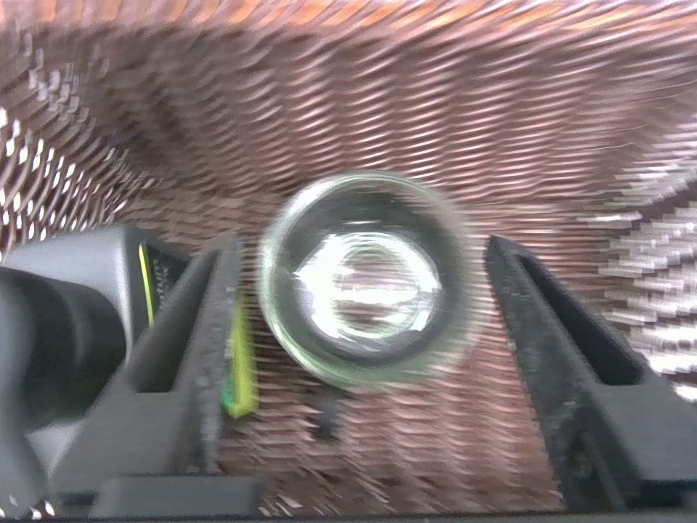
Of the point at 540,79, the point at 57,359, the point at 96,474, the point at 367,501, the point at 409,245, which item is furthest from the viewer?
the point at 409,245

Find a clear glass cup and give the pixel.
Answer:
(367, 280)

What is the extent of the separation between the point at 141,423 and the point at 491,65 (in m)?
0.148

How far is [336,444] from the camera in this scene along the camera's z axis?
219 mm

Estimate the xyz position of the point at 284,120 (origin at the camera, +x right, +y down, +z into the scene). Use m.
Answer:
(-0.026, -0.057, 0.188)

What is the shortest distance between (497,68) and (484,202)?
9.7 centimetres

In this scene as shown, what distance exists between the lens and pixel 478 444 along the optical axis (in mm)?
217

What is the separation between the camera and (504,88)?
0.168 meters

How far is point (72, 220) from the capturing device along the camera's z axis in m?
0.220

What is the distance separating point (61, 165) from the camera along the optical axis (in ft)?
0.677

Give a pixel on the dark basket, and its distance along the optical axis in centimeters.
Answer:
(518,131), 19.2 centimeters

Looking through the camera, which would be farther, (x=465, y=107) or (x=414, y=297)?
(x=414, y=297)

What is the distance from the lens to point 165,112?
18.5 centimetres

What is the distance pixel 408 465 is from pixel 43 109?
0.218 meters

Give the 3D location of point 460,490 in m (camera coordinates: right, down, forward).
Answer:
(0.051, 0.104, 0.213)

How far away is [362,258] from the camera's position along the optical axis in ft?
0.784

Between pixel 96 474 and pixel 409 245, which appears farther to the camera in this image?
pixel 409 245

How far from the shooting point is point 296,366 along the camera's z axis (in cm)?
22.7

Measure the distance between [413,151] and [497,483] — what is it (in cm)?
15.3
